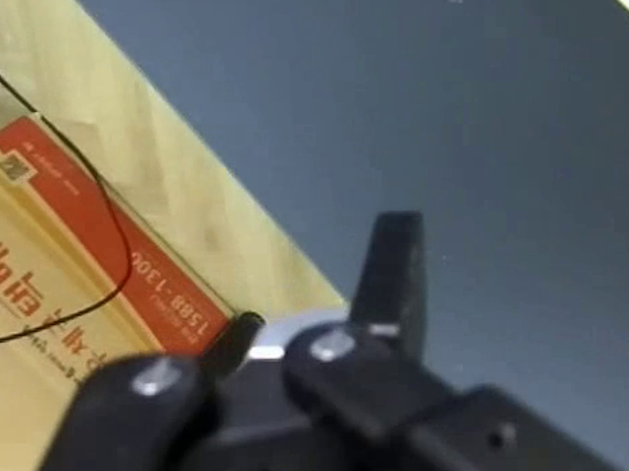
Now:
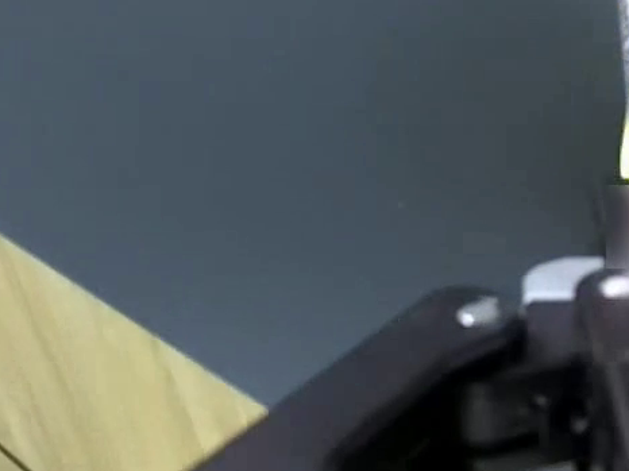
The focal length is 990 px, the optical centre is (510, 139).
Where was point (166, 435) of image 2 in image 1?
[111, 47]
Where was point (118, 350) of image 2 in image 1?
out of view
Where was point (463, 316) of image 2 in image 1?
on the gripper
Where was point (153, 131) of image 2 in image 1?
out of view
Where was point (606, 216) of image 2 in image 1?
on the gripper
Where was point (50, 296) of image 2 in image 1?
out of view
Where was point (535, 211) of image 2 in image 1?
out of view
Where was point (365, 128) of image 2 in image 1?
out of view
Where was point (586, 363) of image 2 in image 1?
on the gripper
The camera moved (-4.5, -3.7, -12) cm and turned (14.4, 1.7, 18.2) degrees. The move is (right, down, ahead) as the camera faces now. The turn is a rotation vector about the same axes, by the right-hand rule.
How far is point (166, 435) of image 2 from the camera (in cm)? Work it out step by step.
In image 1: (111, 47)
Lens distortion: small
Corrected for the turn = (111, 47) rotated by (-14.4, -1.7, -18.2) degrees = (97, 434)
Parallax in x = 97 − 166 = -69 px
Pixels from centre = 97 − 510 = -413 px
Depth = (focal length × move right − pixels from centre × move ahead) / parallax = (990 × (-4.5) − (-413) × (-12)) / (-69) = (-4455 − 4956) / (-69) = -9411 / (-69) = 136.4 cm
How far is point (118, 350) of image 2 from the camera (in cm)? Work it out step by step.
In image 1: out of view, so can't triangulate
Depth by eye ≈ 134.5 cm
